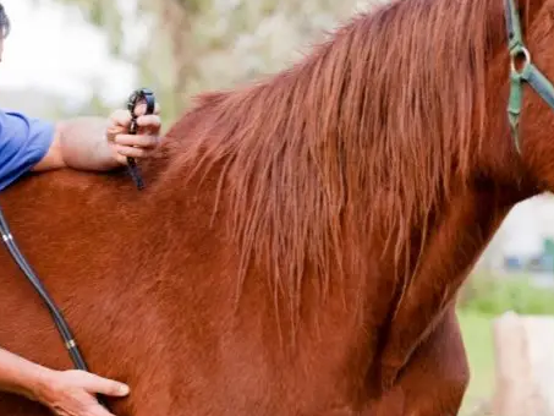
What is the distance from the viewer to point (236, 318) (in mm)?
3033

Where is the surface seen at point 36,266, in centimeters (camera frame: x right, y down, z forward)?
(-75, 18, 332)

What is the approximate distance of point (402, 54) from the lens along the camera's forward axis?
9.99 feet

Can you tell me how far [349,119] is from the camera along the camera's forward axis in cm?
308

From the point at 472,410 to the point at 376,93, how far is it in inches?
272

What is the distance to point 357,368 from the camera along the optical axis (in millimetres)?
3013

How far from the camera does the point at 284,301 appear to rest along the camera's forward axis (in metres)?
3.05

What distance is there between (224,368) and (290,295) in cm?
28

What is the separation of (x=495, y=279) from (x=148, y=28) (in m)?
11.9

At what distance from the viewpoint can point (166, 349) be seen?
303cm

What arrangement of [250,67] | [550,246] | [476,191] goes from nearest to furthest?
[476,191]
[250,67]
[550,246]

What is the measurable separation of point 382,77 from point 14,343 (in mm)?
1357

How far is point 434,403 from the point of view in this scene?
3183 mm

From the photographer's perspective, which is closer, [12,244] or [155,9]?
[12,244]

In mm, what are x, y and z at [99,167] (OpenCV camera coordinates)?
(-570, -132, 3422)

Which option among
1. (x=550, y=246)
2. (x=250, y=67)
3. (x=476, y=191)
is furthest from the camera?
(x=550, y=246)

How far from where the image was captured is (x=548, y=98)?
279 cm

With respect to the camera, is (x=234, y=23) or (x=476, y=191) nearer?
(x=476, y=191)

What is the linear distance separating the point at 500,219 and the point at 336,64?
0.66m

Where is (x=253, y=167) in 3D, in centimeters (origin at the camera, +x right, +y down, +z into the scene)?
(-7, -12, 321)

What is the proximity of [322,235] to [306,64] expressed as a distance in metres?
0.54

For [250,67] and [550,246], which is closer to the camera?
[250,67]

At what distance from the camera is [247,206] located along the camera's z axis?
318 centimetres
